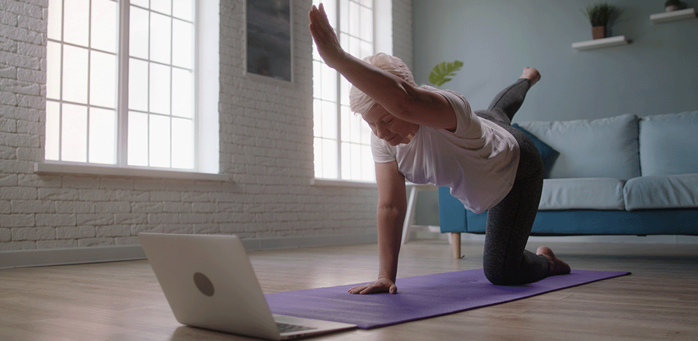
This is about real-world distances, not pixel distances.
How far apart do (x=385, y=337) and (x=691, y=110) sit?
4700 mm

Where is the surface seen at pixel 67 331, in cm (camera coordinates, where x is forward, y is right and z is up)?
(125, -64, -37)

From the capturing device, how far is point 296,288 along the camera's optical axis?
2.05 meters

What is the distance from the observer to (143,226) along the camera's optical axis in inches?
144

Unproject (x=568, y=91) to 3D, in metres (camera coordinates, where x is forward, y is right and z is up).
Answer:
(5.33, 2.13, 0.76)

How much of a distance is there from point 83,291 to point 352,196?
3.57 metres

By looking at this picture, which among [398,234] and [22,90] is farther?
[22,90]

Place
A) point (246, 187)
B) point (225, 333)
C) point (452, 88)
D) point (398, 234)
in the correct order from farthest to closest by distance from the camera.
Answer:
point (452, 88)
point (246, 187)
point (398, 234)
point (225, 333)

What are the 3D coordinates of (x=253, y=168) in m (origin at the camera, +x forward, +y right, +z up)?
(4.46, -0.77, 0.01)

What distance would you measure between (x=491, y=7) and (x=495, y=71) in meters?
0.71

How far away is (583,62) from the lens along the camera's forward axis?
208 inches

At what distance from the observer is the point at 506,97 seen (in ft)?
7.86

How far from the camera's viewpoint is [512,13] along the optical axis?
5738 mm

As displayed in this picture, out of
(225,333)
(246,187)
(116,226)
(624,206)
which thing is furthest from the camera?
(246,187)

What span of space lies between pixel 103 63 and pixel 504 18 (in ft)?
13.1

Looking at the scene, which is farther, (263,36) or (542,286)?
(263,36)

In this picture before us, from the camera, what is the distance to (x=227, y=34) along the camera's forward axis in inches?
169

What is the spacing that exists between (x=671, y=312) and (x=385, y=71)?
982 millimetres

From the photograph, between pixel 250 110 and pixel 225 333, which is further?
pixel 250 110

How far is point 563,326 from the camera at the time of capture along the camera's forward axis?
1.24 m

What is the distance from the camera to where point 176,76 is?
4.16 m

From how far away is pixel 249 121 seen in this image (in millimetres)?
4441

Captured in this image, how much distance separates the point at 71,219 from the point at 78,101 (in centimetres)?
75
